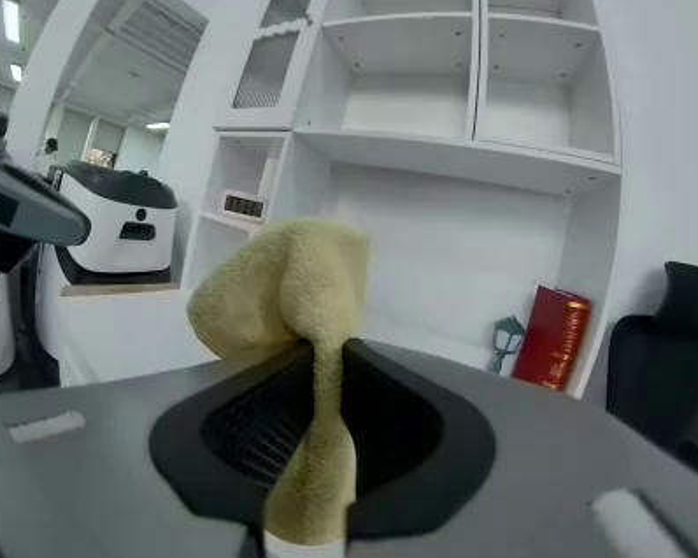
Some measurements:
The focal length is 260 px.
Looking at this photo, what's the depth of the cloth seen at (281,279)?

113 millimetres

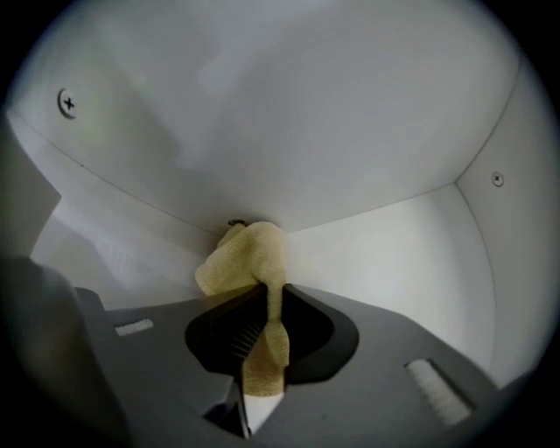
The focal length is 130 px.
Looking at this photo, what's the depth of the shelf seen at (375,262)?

108 millimetres

